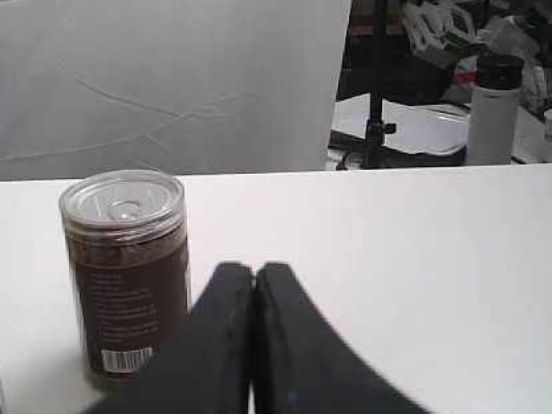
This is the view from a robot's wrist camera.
<question>At which pixel can you see a dark can, and how far away, in meters?</question>
<answer>(125,275), 0.37 m</answer>
